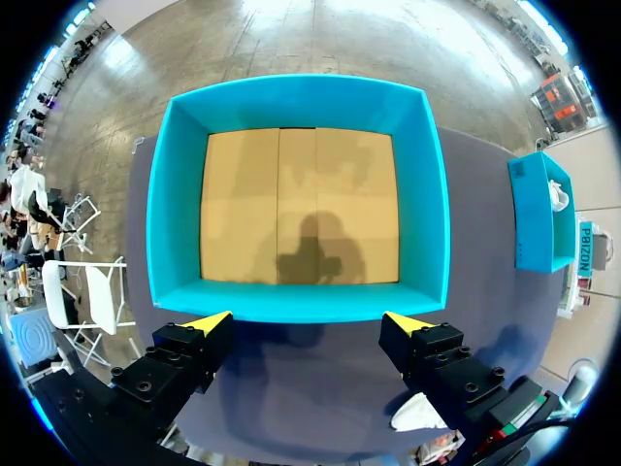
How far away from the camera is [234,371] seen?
0.34 metres

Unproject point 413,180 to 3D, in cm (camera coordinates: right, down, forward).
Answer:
(16.0, -8.8, 27.6)

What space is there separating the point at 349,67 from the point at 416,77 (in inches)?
21.30

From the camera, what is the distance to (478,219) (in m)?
0.34

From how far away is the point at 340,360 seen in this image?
343 mm

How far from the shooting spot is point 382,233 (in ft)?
1.11

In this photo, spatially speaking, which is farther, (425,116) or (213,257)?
(213,257)

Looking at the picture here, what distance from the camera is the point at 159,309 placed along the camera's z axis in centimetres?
34.0

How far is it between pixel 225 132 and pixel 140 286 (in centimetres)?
38.5

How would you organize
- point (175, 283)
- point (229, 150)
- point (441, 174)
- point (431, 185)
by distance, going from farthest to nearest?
point (229, 150) > point (175, 283) > point (431, 185) > point (441, 174)

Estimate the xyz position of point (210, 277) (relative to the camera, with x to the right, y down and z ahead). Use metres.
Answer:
(-0.179, 0.071, 0.338)

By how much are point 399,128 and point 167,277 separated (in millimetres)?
441

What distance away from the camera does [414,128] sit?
0.811 ft

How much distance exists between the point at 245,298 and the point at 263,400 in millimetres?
294

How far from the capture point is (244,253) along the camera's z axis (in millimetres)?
338

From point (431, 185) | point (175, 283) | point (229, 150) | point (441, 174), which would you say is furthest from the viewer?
point (229, 150)

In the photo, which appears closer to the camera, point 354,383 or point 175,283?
point 175,283

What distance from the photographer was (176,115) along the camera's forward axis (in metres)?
0.22

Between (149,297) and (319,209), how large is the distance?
411 mm

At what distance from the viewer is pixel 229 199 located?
0.34 m

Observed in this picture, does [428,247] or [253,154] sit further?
[253,154]

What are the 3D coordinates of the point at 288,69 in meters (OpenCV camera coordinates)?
(-0.134, -1.107, 1.011)

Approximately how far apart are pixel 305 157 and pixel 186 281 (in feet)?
0.95
